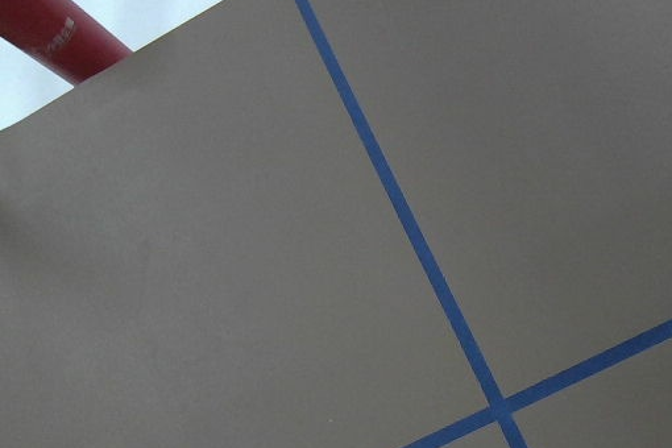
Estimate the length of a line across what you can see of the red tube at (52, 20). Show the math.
Physical size ≈ 6.1 cm
Endpoints: (25, 53), (70, 0)
Size in pixels = √((70 - 25)² + (53 - 0)²) = 70 px
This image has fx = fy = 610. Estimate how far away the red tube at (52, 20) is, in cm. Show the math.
Distance from the camera = focal length × physical size / size in pixels = 610 × 6.1 / 70 = 53.2 cm
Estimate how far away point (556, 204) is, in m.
0.410
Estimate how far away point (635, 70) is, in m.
0.418
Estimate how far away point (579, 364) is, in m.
0.385
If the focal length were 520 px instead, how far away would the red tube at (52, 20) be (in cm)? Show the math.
Distance from the camera = focal length × physical size / size in pixels = 520 × 6.1 / 70 = 45.3 cm
